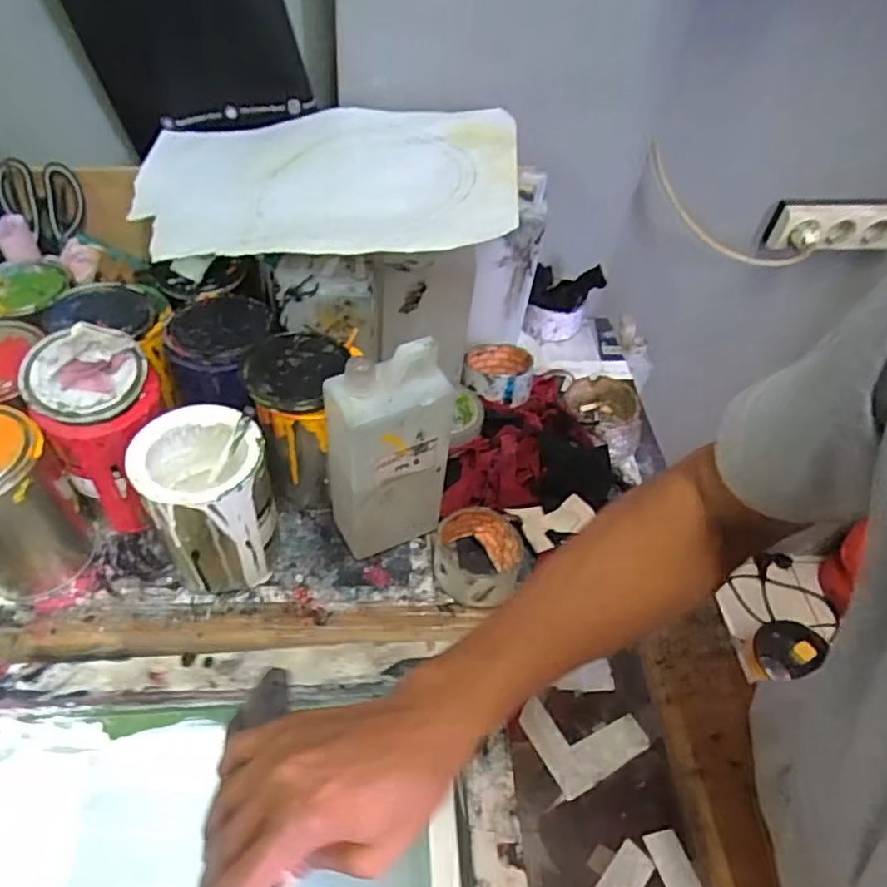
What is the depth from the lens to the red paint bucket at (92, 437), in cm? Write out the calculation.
Edge pixels: (39, 341), (147, 527)
Real span parallel to the image plane ~ 20.6 cm
Span in the image = sqrt((147 - 39)**2 + (527 - 341)**2) = 215 px
Focal length ~ 630 px
Distance = focal length * real span / span in the image = 630 * 20.6 / 215 = 60.4 cm
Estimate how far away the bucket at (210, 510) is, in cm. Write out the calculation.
Edge pixels: (200, 404), (200, 593)
Real span parallel to the image plane ~ 17.3 cm
Span in the image = 593 - 404 = 189 px
Distance = focal length * real span / span in the image = 630 * 17.3 / 189 = 57.7 cm
